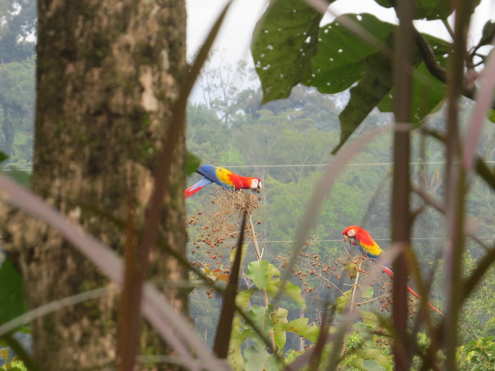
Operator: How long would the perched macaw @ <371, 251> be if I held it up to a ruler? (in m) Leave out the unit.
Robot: 0.69
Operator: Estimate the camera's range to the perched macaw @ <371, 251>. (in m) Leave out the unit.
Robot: 3.81
